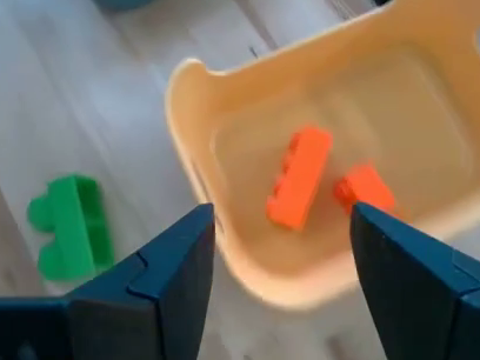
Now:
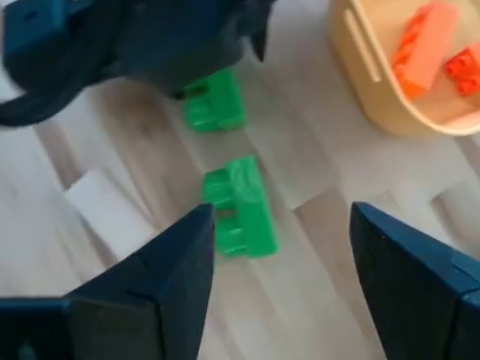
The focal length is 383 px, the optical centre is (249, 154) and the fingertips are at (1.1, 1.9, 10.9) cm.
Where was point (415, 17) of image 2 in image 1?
[292, 141]
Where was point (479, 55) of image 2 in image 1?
[356, 184]
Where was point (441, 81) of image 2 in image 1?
[329, 205]
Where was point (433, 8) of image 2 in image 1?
[305, 136]
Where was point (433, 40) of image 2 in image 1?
[305, 170]
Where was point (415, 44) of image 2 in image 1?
[286, 175]
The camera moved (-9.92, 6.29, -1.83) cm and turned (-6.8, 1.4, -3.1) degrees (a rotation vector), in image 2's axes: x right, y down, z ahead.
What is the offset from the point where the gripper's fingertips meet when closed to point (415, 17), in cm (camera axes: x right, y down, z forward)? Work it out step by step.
Same point in image 1: (292, 141)
Lens distortion: small
With the camera's turn undone = (292, 141) rotated by (6.8, -1.4, 3.1) degrees = (285, 97)
Disparity in x = 285 - 415 = -130 px
Pixels from centre = 285 - 249 = 36 px
Depth = (focal length * move right - pixels from centre * move ahead) / disparity = (383 * (-9.92) - 36 * (-1.83)) / (-130) = (-3799.36 - (-65.88)) / (-130) = -3733.48 / (-130) = 28.7 cm
Right of the camera: about 12.6 cm
Down from the camera: about -10.4 cm
Offset = (right, down, depth) - fingertips = (12.6, -10.4, 28.7) - (1.1, 1.9, 10.9) = (11.5, -12.3, 17.8) cm
If I closed now, would that point be between the fingertips? no
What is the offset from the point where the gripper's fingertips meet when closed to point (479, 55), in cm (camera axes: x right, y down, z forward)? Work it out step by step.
Same point in image 1: (356, 184)
Lens distortion: small
With the camera's turn undone = (356, 184) rotated by (6.8, -1.4, 3.1) degrees = (345, 144)
Disparity in x = 345 - 479 = -134 px
Pixels from centre = 345 - 249 = 96 px
Depth = (focal length * move right - pixels from centre * move ahead) / disparity = (383 * (-9.92) - 96 * (-1.83)) / (-134) = (-3799.36 - (-175.68)) / (-134) = -3623.68 / (-134) = 27.0 cm
Right of the camera: about 16.4 cm
Down from the camera: about -7.0 cm
Offset = (right, down, depth) - fingertips = (16.4, -7.0, 27.0) - (1.1, 1.9, 10.9) = (15.3, -8.9, 16.1) cm
If I closed now, would that point be between the fingertips? no
